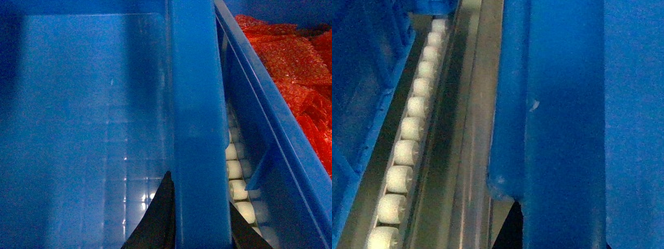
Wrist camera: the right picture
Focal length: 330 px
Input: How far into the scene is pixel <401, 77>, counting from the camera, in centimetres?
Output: 47.2 cm.
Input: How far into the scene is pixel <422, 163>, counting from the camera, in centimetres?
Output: 35.3 cm.
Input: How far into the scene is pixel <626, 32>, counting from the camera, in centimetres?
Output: 25.0 cm.
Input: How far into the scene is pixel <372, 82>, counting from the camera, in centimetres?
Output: 39.9 cm.
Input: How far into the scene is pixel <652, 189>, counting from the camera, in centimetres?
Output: 21.3 cm.
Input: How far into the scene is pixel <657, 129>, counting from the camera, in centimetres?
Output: 21.7 cm.
